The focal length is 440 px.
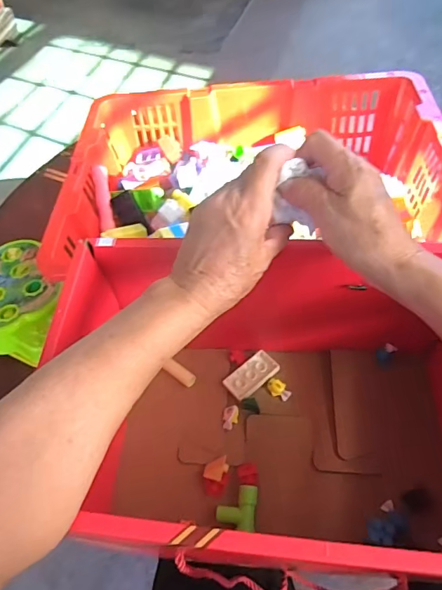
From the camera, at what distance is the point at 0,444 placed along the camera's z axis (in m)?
0.23

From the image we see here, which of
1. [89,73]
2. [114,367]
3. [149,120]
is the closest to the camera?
[114,367]

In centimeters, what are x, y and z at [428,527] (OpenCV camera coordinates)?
(20.1, 22.6, 42.3)

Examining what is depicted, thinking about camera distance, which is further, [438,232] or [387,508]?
[438,232]

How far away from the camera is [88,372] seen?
0.878 feet

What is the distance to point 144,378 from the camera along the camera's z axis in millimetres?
285

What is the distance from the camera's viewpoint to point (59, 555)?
0.91 m

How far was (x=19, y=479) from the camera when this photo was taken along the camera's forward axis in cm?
23.0

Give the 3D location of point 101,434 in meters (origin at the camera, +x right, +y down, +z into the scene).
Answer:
(-0.072, 0.084, 0.264)

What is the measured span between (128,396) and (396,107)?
620 mm

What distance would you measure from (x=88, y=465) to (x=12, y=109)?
8.472 ft

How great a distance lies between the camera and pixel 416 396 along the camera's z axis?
19.58 inches

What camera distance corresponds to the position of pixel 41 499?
0.765ft

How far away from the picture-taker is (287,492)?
1.476ft

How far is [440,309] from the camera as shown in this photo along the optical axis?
10.55 inches

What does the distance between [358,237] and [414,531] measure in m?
0.31

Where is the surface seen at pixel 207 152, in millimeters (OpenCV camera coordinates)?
(-21, -221, 674)

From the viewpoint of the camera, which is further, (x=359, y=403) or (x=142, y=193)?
(x=142, y=193)

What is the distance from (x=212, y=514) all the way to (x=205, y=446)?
73mm

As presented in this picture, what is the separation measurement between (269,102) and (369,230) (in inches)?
18.35

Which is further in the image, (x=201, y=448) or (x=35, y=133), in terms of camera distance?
(x=35, y=133)

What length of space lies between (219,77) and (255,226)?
2.50 m

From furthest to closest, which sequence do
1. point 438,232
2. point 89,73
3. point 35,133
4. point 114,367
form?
1. point 89,73
2. point 35,133
3. point 438,232
4. point 114,367
